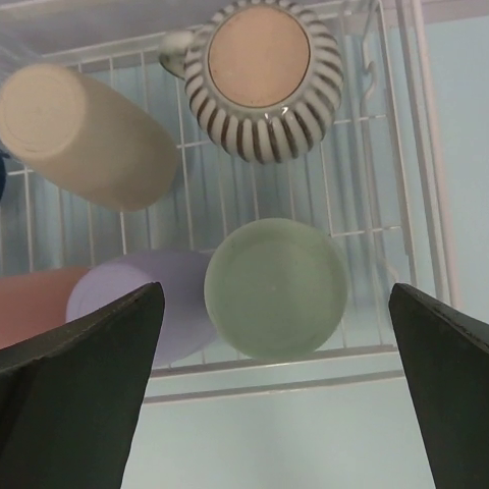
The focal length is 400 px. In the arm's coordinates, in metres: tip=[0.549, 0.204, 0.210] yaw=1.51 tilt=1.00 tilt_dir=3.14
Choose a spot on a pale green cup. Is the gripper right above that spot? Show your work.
Pale green cup: pixel (274, 260)
Where the gripper would land: (280, 291)
Offset right in the picture ≈ -0.002 m
Offset up in the picture ≈ 0.013 m
Picture right, in the arm's axes = (cos(yaw), sin(yaw)) = (cos(1.51), sin(1.51)) = (0.061, 0.998)
Picture up, in the arm's axes = (-sin(yaw), cos(yaw)) = (-0.998, 0.061)
Move = offset right × picture right + offset up × picture up = -0.002 × (0.061, 0.998) + 0.013 × (-0.998, 0.061) = (-0.013, -0.001) m
New position = tip + move = (0.549, 0.204) + (-0.013, -0.001) = (0.536, 0.203) m
Length of the move = √((-0.013)² + (-0.001)²) = 0.013 m
Lined up (within 0.02 m)? 0.013 < 0.02, so yes
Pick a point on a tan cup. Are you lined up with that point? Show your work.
Tan cup: pixel (86, 138)
Where the gripper would land: (280, 291)
Offset right in the picture ≈ -0.103 m
Offset up in the picture ≈ 0.081 m
Picture right, in the arm's axes = (cos(yaw), sin(yaw)) = (cos(1.51), sin(1.51)) = (0.061, 0.998)
Picture up, in the arm's axes = (-sin(yaw), cos(yaw)) = (-0.998, 0.061)
Move = offset right × picture right + offset up × picture up = -0.103 × (0.061, 0.998) + 0.081 × (-0.998, 0.061) = (-0.087, -0.098) m
New position = tip + move = (0.549, 0.204) + (-0.087, -0.098) = (0.462, 0.106) m
Length of the move = √((-0.087)² + (-0.098)²) = 0.131 m
Lined up (within 0.02 m)? 0.131 ≥ 0.02, so no
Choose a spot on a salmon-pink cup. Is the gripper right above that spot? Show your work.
Salmon-pink cup: pixel (4, 311)
Where the gripper would land: (280, 291)
Offset right in the picture ≈ -0.141 m
Offset up in the picture ≈ -0.009 m
Picture right, in the arm's axes = (cos(yaw), sin(yaw)) = (cos(1.51), sin(1.51)) = (0.061, 0.998)
Picture up, in the arm's axes = (-sin(yaw), cos(yaw)) = (-0.998, 0.061)
Move = offset right × picture right + offset up × picture up = -0.141 × (0.061, 0.998) + (-0.009) × (-0.998, 0.061) = (0.000, -0.141) m
New position = tip + move = (0.549, 0.204) + (0.000, -0.141) = (0.549, 0.063) m
Length of the move = √(0.000² + (-0.141)²) = 0.141 m
Lined up (within 0.02 m)? 0.141 ≥ 0.02, so no
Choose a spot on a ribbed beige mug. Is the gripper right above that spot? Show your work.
Ribbed beige mug: pixel (262, 76)
Where the gripper would land: (280, 291)
Offset right in the picture ≈ -0.013 m
Offset up in the picture ≈ 0.119 m
Picture right, in the arm's axes = (cos(yaw), sin(yaw)) = (cos(1.51), sin(1.51)) = (0.061, 0.998)
Picture up, in the arm's axes = (-sin(yaw), cos(yaw)) = (-0.998, 0.061)
Move = offset right × picture right + offset up × picture up = -0.013 × (0.061, 0.998) + 0.119 × (-0.998, 0.061) = (-0.120, -0.006) m
New position = tip + move = (0.549, 0.204) + (-0.120, -0.006) = (0.429, 0.198) m
Length of the move = √((-0.120)² + (-0.006)²) = 0.120 m
Lined up (within 0.02 m)? 0.120 ≥ 0.02, so no
